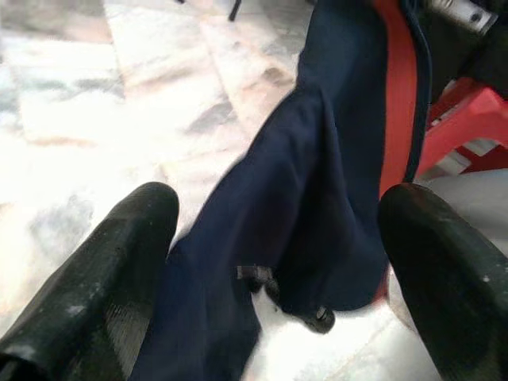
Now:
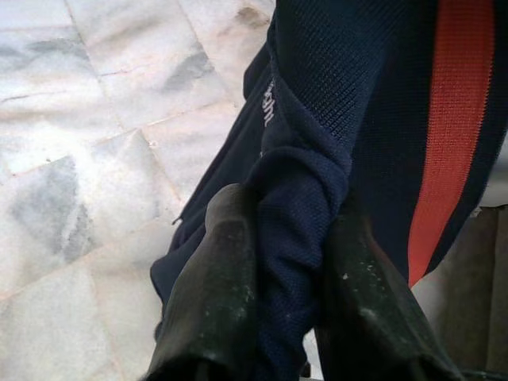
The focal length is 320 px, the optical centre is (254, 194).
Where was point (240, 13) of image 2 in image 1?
[266, 71]
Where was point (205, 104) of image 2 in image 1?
[224, 148]
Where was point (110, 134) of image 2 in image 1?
[133, 166]
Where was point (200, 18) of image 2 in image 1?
[229, 73]
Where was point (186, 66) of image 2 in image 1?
[211, 113]
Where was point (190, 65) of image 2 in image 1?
[216, 112]
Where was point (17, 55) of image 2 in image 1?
[64, 88]
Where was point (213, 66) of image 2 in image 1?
[236, 115]
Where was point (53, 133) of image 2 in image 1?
[82, 159]
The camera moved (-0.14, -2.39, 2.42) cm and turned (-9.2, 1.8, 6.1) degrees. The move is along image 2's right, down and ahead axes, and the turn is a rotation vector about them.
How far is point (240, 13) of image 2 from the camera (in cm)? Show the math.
Match in image 1: (266, 71)
Lens distortion: small
Without the rotation = (266, 71) rotated by (9.2, -1.8, -6.1) degrees = (239, 8)
Shift in y = 8 − 13 = -5 px, too small to triangulate
Depth ≈ 105.4 cm
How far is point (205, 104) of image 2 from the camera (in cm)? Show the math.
Match in image 1: (224, 148)
Lens distortion: small
Without the rotation = (224, 148) rotated by (9.2, -1.8, -6.1) degrees = (205, 98)
Shift in y = 98 − 104 = -6 px, too small to triangulate
Depth ≈ 90.2 cm
